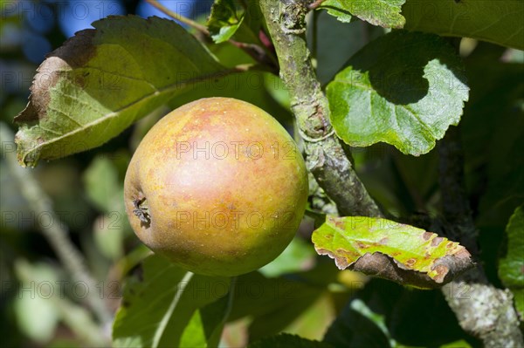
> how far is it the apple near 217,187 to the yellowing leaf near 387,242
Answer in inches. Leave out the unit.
2.5
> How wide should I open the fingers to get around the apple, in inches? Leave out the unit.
2.6
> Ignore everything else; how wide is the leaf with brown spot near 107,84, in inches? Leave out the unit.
1.6
